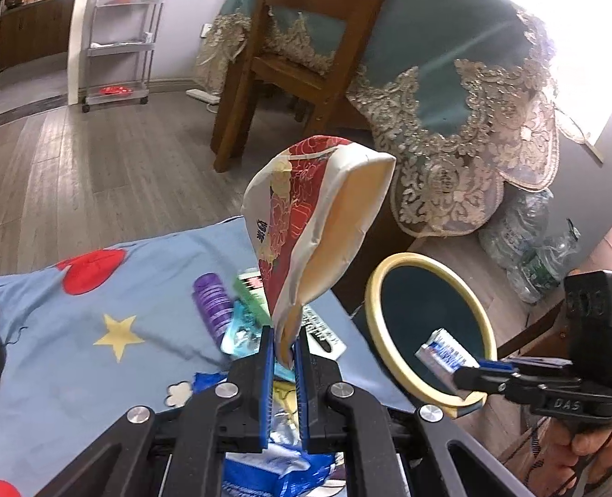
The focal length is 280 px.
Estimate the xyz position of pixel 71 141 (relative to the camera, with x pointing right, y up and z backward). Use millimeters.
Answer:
(-881, 435, -748)

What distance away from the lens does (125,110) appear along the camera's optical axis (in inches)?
40.09

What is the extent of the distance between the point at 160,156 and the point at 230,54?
417 millimetres

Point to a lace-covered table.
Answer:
[463, 87]

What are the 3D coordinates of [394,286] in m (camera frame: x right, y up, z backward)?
(0.139, -0.058, -0.425)

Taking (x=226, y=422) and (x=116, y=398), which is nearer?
(x=226, y=422)

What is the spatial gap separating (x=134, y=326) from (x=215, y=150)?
85.2 cm

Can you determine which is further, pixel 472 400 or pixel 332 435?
pixel 472 400

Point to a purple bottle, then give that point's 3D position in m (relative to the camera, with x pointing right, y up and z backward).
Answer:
(212, 301), at (-0.095, -0.054, -0.275)

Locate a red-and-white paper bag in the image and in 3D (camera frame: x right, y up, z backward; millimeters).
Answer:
(316, 225), at (3, 7, -81)

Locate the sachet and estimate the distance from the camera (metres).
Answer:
[447, 356], 0.189 metres

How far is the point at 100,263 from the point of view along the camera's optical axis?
26.1cm

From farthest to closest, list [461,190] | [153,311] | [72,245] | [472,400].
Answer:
[72,245] > [461,190] > [472,400] > [153,311]

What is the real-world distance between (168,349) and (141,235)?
46.7 centimetres

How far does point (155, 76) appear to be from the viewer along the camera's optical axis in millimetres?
1184

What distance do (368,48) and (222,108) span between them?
22.92 inches

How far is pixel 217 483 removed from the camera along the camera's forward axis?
4.4cm

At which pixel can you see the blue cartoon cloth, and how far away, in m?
(72,372), 0.181 m

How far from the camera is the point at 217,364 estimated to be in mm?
254

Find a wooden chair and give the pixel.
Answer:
[284, 55]

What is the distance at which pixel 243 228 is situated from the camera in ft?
1.288

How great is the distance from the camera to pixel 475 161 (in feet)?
1.176

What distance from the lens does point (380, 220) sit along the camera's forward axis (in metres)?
0.535
